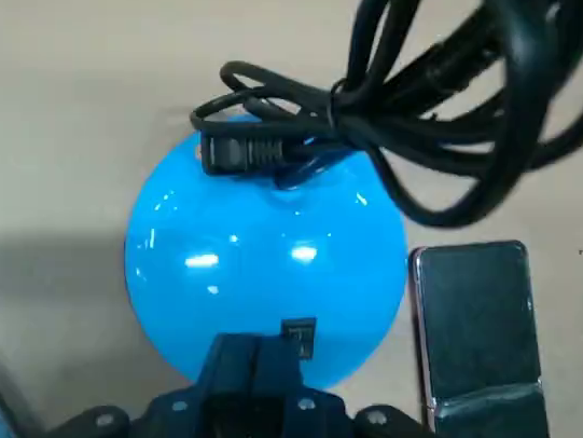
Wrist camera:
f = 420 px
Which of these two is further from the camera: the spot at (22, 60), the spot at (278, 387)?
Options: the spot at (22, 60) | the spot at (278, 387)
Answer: the spot at (22, 60)
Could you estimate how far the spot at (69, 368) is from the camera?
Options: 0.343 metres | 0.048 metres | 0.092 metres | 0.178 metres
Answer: 0.178 metres
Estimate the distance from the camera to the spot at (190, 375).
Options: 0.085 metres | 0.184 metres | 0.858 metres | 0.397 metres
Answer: 0.184 metres
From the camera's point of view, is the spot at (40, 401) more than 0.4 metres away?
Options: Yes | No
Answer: No
